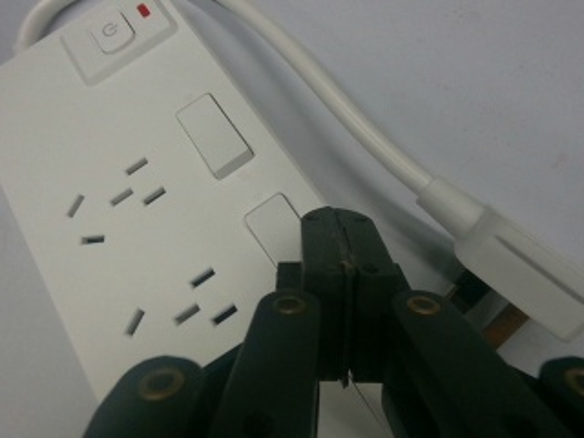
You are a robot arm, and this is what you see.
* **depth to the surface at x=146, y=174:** 12.8 centimeters
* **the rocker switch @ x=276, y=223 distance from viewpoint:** 11.7 centimeters
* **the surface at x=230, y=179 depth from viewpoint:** 12.3 centimeters
